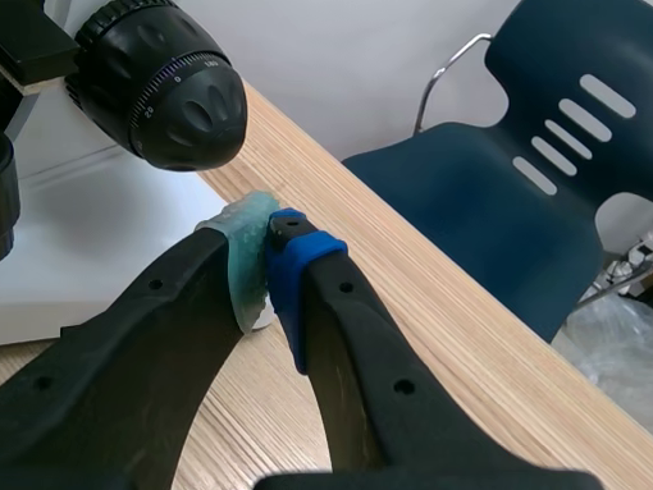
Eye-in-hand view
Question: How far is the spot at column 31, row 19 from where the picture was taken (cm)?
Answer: 10.3

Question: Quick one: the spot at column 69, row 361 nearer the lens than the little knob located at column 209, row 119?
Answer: Yep

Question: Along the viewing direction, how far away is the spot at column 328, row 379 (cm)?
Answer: 8.9

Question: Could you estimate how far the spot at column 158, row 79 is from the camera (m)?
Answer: 0.164

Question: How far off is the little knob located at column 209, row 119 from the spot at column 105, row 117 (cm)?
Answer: 4.0

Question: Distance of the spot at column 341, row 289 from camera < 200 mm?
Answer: Yep

